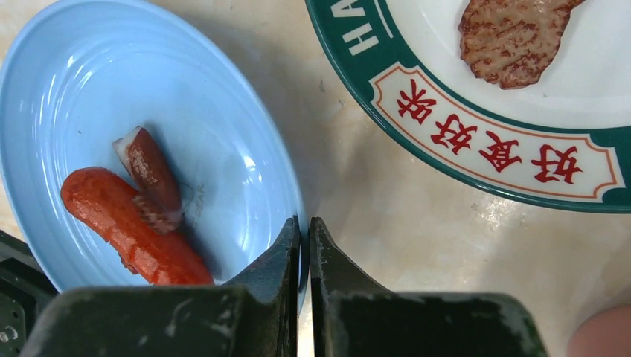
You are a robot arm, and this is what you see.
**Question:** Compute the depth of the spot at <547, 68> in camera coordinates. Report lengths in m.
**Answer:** 0.112 meters

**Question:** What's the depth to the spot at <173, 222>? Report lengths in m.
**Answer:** 0.158 meters

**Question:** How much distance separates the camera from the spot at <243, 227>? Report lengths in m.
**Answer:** 0.169 meters

